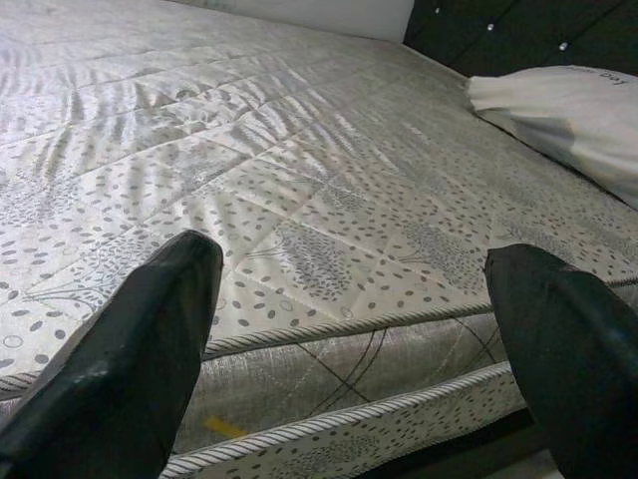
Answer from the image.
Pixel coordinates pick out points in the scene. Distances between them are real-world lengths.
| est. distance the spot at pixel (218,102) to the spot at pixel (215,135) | 130 mm. |
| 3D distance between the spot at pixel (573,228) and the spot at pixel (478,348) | 311 mm. |
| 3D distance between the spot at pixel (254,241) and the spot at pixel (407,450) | 278 mm. |
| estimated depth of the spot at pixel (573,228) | 563 mm. |
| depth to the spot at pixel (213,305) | 96 mm. |
